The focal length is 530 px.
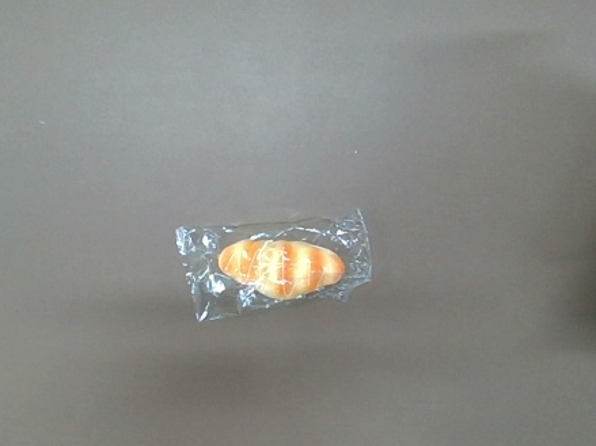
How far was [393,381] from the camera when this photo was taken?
591 mm

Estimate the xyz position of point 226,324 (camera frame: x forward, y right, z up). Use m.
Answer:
(0.569, -0.079, -0.112)

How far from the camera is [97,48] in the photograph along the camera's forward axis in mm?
538

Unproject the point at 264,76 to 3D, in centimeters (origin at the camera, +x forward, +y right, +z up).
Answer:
(55.6, -3.6, 15.0)

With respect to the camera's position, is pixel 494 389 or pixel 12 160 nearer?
pixel 12 160

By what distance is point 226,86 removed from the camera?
0.55 m

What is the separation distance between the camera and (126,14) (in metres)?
0.54

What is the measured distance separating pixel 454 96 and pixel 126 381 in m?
0.47

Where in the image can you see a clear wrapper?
(280, 266)

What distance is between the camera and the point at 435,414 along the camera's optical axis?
59.8 cm

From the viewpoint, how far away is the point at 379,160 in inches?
22.58

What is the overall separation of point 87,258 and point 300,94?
28.6cm

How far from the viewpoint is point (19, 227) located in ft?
1.78

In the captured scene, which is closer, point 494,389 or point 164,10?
point 164,10

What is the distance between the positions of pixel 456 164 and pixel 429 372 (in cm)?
23.0

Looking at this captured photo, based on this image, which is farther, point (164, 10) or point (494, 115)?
point (494, 115)

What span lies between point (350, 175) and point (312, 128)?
0.06 m

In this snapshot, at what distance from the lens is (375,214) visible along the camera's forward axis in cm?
57.7
